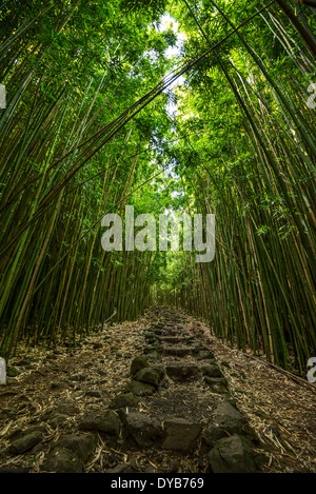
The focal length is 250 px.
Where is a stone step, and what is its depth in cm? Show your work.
Location: (160, 431)
Opposite edges: (121, 420), (197, 439)
Size in pixels = √((197 − 121)² + (439 − 420)²) = 78 px
Actual size ≈ 73.9 cm
Depth = focal length × actual size ÷ size in pixels = 250 × 73.9 ÷ 78 = 236.9 cm
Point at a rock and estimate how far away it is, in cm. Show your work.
Location: (232, 456)
Opposite edges: (209, 455), (253, 456)
Size in pixels = √((253 − 209)² + (456 − 455)²) = 44 px
Actual size ≈ 35.1 cm
Depth = focal length × actual size ÷ size in pixels = 250 × 35.1 ÷ 44 = 199.4 cm
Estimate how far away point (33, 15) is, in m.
3.075
